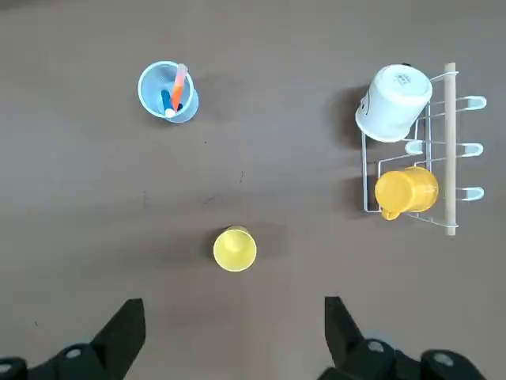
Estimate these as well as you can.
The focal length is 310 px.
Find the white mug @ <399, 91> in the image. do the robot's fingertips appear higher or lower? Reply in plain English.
In the image, the robot's fingertips appear lower than the white mug @ <399, 91>.

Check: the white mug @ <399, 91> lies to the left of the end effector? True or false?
false

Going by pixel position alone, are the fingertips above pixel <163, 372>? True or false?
True.

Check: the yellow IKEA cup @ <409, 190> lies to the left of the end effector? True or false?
false

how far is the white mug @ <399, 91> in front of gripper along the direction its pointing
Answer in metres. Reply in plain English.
Looking down the gripper's axis, the fingertips are behind the white mug @ <399, 91> by 0.311m.

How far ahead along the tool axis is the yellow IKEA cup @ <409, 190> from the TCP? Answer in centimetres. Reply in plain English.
The forward offset of the yellow IKEA cup @ <409, 190> from the gripper's fingertips along the gripper's pointing direction is 30.6cm.

